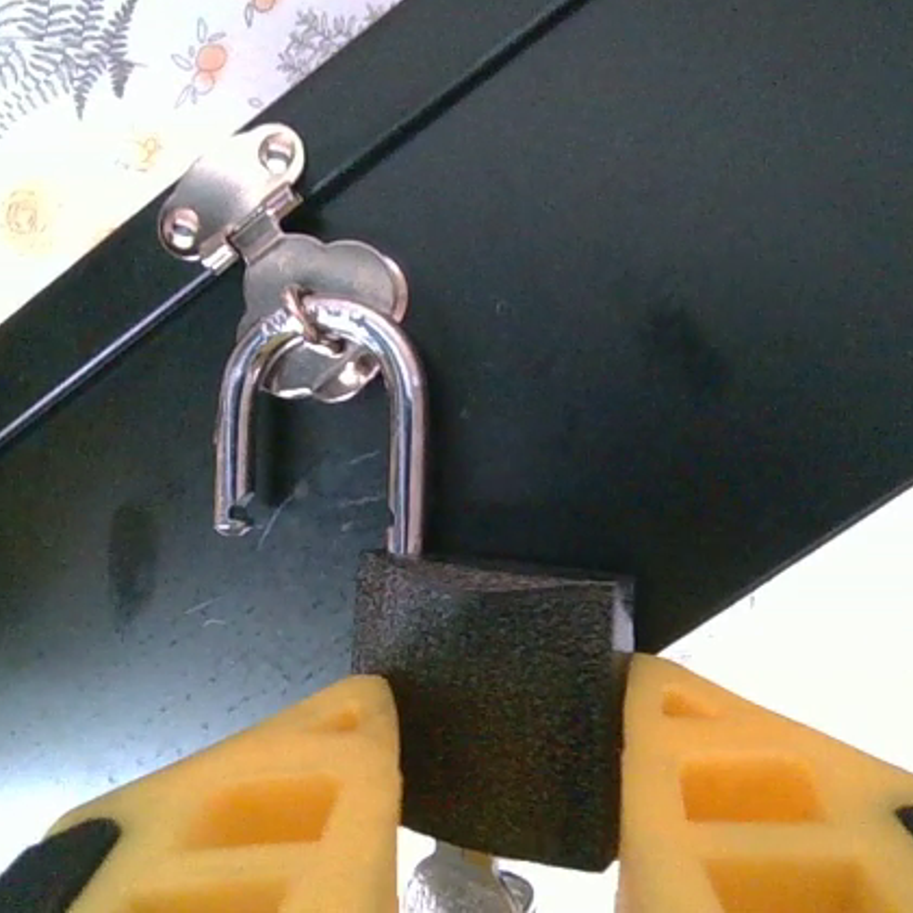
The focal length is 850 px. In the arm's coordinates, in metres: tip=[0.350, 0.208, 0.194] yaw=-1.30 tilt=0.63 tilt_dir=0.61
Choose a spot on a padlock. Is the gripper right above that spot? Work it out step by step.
Padlock: pixel (497, 705)
Where the gripper would land: (502, 714)
Gap right in the picture ~ 0.003 m
Gap up in the picture ~ 0.003 m
Picture right, in the arm's axes = (cos(yaw), sin(yaw)) = (cos(-1.30), sin(-1.30)) = (0.267, -0.964)
Picture up, in the arm's axes = (-sin(yaw), cos(yaw)) = (0.964, 0.267)
Move = gap right * picture right + gap up * picture up = 0.003 * (0.267, -0.964) + 0.003 * (0.964, 0.267) = (0.004, -0.002) m
Goal = tip + move = (0.350, 0.208) + (0.004, -0.002) = (0.354, 0.206) m
Length of the move = sqrt(0.004**2 + (-0.002)**2) = 0.004 m
Lined up (within 0.02 m)? 0.004 < 0.02, so yes
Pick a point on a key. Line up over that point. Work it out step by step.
Key: pixel (465, 875)
Where the gripper would land: (502, 714)
Gap right in the picture ~ -0.002 m
Gap up in the picture ~ -0.015 m
Picture right, in the arm's axes = (cos(yaw), sin(yaw)) = (cos(-1.30), sin(-1.30)) = (0.267, -0.964)
Picture up, in the arm's axes = (-sin(yaw), cos(yaw)) = (0.964, 0.267)
Move = gap right * picture right + gap up * picture up = -0.002 * (0.267, -0.964) + (-0.015) * (0.964, 0.267) = (-0.015, -0.002) m
Goal = tip + move = (0.350, 0.208) + (-0.015, -0.002) = (0.335, 0.206) m
Length of the move = sqrt((-0.015)**2 + (-0.002)**2) = 0.015 m
Already lined up (within 0.02 m)? 0.015 < 0.02, so yes
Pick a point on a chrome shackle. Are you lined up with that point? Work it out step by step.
Chrome shackle: pixel (404, 436)
Where the gripper would land: (502, 714)
Gap right in the picture ~ -0.011 m
Gap up in the picture ~ 0.031 m
Picture right, in the arm's axes = (cos(yaw), sin(yaw)) = (cos(-1.30), sin(-1.30)) = (0.267, -0.964)
Picture up, in the arm's axes = (-sin(yaw), cos(yaw)) = (0.964, 0.267)
Move = gap right * picture right + gap up * picture up = -0.011 * (0.267, -0.964) + 0.031 * (0.964, 0.267) = (0.027, 0.019) m
Goal = tip + move = (0.350, 0.208) + (0.027, 0.019) = (0.377, 0.227) m
Length of the move = sqrt(0.027**2 + 0.019**2) = 0.033 m
Lined up (within 0.02 m)? 0.033 >= 0.02, so no
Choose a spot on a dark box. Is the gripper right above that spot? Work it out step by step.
Dark box: pixel (725, 241)
Where the gripper would land: (502, 714)
Gap right in the picture ~ 0.027 m
Gap up in the picture ~ 0.054 m
Picture right, in the arm's axes = (cos(yaw), sin(yaw)) = (cos(-1.30), sin(-1.30)) = (0.267, -0.964)
Picture up, in the arm's axes = (-sin(yaw), cos(yaw)) = (0.964, 0.267)
Move = gap right * picture right + gap up * picture up = 0.027 * (0.267, -0.964) + 0.054 * (0.964, 0.267) = (0.059, -0.012) m
Goal = tip + move = (0.350, 0.208) + (0.059, -0.012) = (0.409, 0.196) m
Length of the move = sqrt(0.059**2 + (-0.012)**2) = 0.060 m
Lined up (within 0.02 m)? 0.060 >= 0.02, so no
